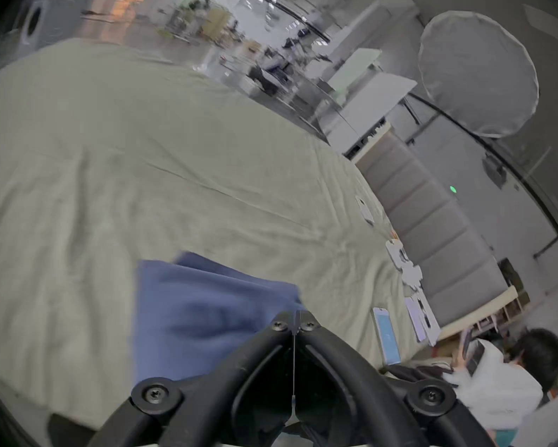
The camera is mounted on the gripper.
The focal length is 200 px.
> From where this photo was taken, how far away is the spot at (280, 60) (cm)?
299.5
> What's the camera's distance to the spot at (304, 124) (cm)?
349.8
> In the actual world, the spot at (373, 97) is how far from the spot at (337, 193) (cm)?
304.3
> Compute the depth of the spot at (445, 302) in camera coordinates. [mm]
598
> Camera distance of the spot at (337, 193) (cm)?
74.0
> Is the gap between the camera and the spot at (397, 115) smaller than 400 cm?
No.
